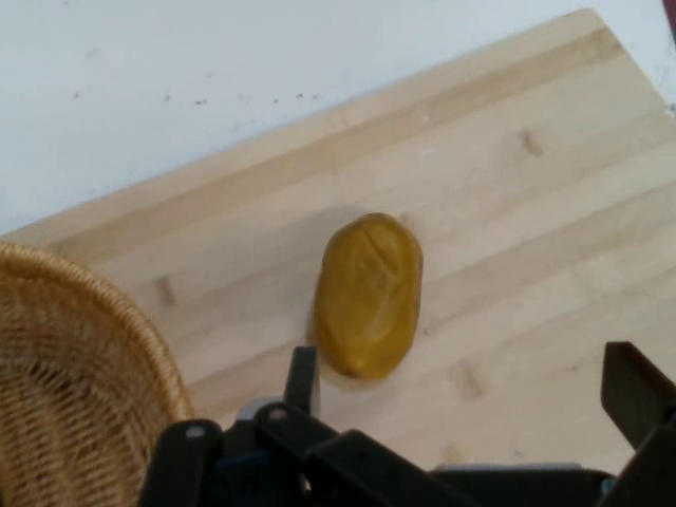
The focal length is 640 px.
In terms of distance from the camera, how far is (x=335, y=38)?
1.592 ft

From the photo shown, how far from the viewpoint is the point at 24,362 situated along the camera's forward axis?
37.6cm

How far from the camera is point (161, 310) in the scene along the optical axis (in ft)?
1.288

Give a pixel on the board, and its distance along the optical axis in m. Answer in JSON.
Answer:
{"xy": [528, 211], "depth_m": 0.407}

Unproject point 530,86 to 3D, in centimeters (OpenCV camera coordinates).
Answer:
(13.3, -11.6, 44.7)

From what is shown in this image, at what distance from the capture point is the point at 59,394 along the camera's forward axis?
1.209 ft

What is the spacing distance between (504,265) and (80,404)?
0.261 m

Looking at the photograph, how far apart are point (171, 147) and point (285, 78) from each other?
3.85 inches

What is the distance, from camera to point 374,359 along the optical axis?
1.081 feet

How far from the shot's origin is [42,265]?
0.331 m

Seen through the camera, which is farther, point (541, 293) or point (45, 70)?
point (45, 70)

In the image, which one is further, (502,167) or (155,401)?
(502,167)

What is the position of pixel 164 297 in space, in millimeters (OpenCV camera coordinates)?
(-108, 28, 396)

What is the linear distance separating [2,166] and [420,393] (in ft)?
1.083

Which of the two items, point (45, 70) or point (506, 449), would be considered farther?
point (45, 70)

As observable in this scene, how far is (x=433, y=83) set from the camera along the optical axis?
0.454 metres

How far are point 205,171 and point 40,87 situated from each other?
0.158 meters

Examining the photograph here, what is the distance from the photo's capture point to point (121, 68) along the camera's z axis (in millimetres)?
486
